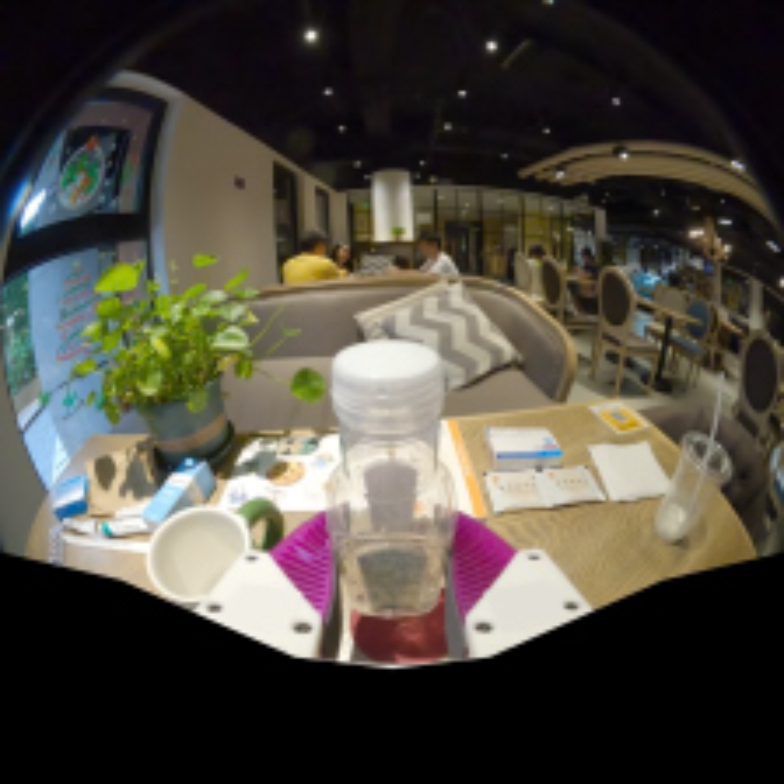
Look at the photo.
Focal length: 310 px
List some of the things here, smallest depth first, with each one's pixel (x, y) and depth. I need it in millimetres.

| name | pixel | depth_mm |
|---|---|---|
| white cup | [190, 554] | 171 |
| green tape roll | [253, 512] | 203 |
| blue and white box | [190, 484] | 282 |
| white napkin | [631, 474] | 304 |
| blue and white box | [512, 449] | 352 |
| chevron pillow | [446, 323] | 1098 |
| gray sofa | [323, 316] | 1291 |
| upholstered wooden chair | [617, 302] | 1716 |

